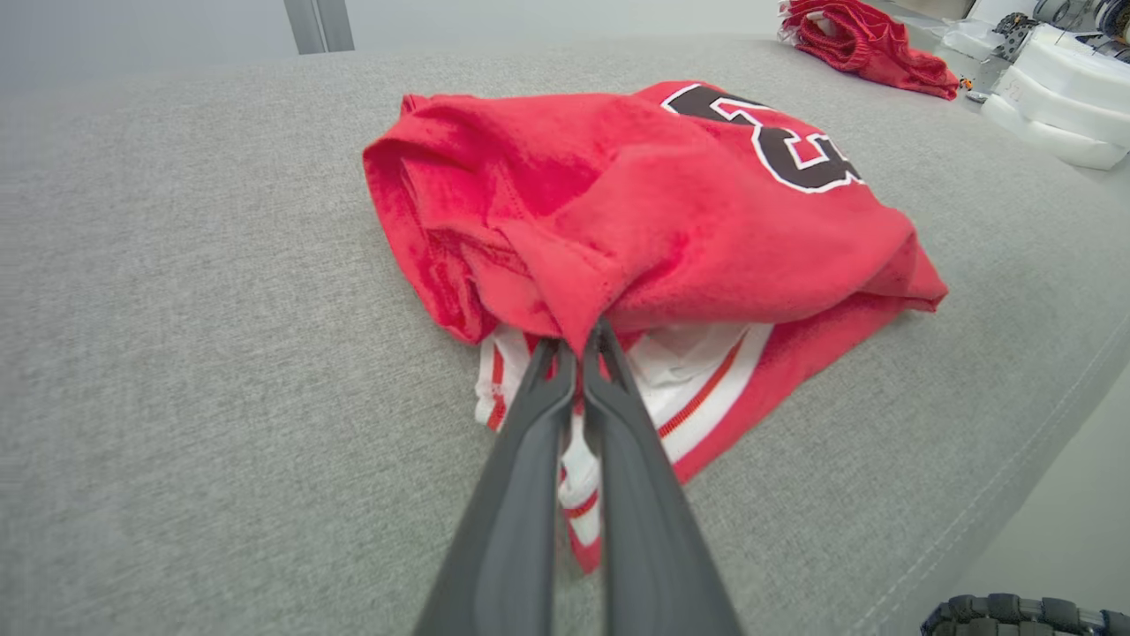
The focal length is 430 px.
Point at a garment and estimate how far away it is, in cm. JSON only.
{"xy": [657, 208], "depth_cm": 11.7}
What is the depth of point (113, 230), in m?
0.17
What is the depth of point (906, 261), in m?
0.17
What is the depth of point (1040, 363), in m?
0.20
